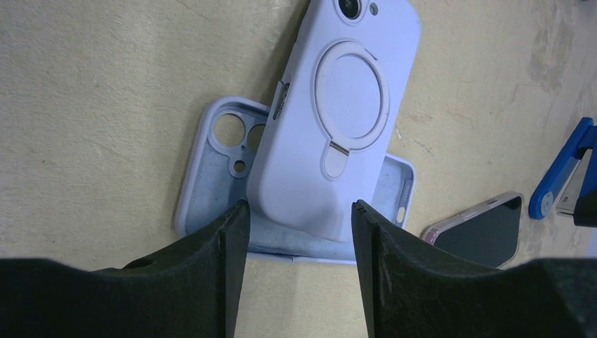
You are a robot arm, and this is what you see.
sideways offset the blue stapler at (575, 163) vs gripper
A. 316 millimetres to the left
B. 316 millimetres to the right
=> B.
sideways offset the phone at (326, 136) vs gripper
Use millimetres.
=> 13 millimetres to the right
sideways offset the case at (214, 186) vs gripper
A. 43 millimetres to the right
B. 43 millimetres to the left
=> B.
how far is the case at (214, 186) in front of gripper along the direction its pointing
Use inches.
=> 0.3 inches
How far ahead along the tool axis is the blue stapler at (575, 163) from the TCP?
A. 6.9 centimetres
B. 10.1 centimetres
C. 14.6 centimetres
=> C.
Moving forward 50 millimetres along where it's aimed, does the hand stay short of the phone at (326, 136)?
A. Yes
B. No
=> B.
